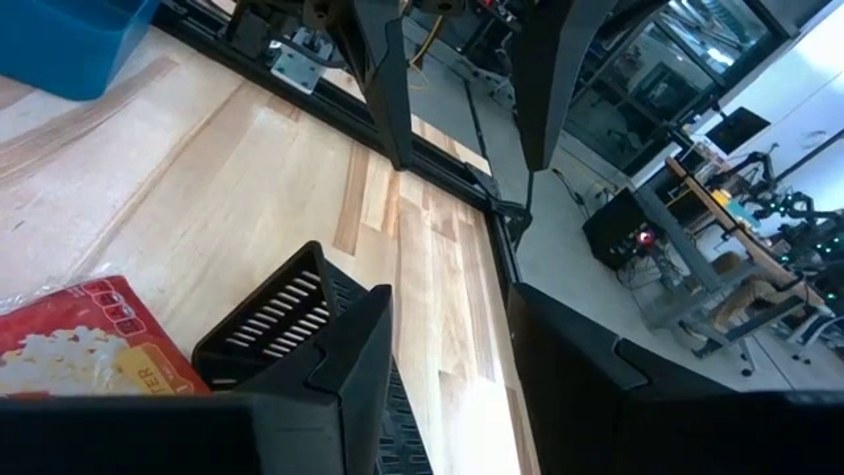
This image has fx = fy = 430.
**Question:** where's the popcorn bag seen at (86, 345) from the tool tip, lateral vertical and depth
**Answer:** 17.0 cm left / 6.4 cm down / 7.5 cm forward.

